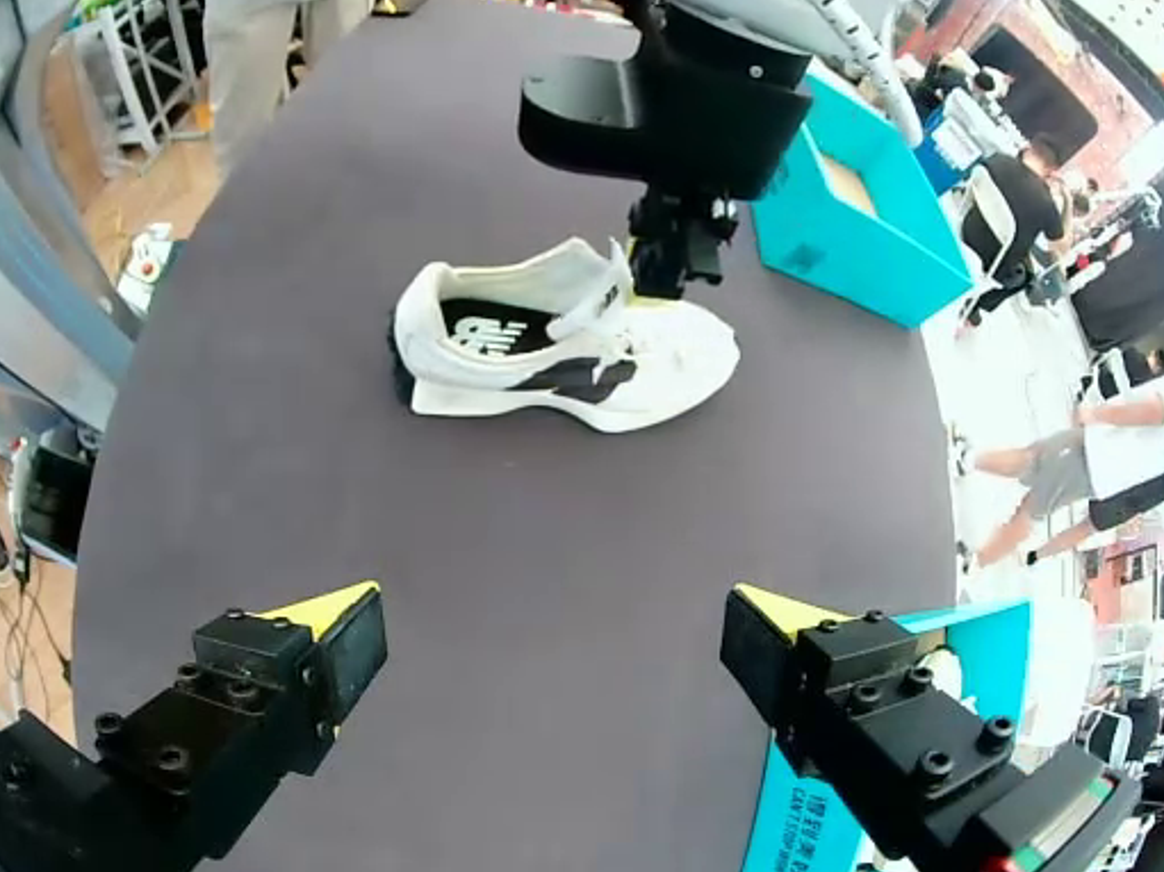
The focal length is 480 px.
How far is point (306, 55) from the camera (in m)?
0.763
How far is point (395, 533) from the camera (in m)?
0.337
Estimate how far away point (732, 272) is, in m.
0.507
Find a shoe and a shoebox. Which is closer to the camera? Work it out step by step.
Shoe: at (677, 354), depth ~ 37.3 cm
Shoebox: at (850, 217), depth ~ 41.6 cm
Compare the depths: 37.3 < 41.6
Closer: shoe
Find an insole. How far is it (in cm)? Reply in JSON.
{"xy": [486, 326], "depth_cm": 36.2}
